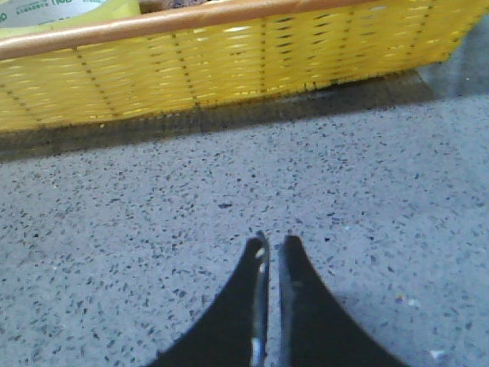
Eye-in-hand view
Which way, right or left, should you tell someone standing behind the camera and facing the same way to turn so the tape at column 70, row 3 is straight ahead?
left

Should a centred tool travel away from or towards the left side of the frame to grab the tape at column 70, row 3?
towards

